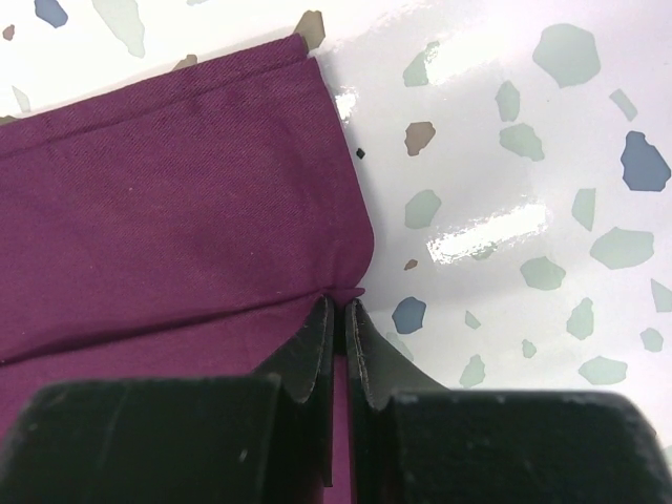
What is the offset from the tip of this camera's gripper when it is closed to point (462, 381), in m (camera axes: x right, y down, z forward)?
(0.048, 0.031, 0.013)

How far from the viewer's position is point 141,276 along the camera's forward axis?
14.8 centimetres

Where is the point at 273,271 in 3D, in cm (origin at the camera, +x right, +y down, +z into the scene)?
(-2.5, 0.4, 14.5)

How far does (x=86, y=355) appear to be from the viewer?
0.161 metres

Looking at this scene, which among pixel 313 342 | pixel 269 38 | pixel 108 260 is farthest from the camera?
pixel 108 260

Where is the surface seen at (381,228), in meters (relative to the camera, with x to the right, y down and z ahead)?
(0.013, -0.010, 0.141)

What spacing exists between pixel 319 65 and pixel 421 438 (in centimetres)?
11.7

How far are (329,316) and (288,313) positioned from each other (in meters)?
0.033

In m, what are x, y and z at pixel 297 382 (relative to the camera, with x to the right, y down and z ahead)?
(-0.009, 0.023, 0.075)

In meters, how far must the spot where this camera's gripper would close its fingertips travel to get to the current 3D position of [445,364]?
0.048

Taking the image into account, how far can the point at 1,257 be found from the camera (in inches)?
5.87

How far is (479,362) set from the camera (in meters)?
0.159

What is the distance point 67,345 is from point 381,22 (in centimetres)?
16.4

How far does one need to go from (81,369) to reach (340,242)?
11.8 centimetres

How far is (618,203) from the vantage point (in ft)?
0.432

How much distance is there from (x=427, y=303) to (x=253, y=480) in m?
0.124

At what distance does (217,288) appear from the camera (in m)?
0.149

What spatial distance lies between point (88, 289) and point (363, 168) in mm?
110

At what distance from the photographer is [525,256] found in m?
0.141

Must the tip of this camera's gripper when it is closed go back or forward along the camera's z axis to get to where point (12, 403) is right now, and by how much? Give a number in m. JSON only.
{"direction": "forward", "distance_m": 0.023}

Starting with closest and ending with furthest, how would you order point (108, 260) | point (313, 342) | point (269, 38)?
1. point (313, 342)
2. point (269, 38)
3. point (108, 260)

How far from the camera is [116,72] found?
12.7cm

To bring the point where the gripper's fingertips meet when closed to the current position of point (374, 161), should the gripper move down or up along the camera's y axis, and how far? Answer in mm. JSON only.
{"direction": "up", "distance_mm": 49}

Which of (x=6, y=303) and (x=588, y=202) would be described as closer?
(x=588, y=202)

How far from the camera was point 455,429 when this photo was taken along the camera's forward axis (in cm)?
3.1

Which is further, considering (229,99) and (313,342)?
(229,99)

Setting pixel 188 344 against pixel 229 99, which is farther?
pixel 188 344
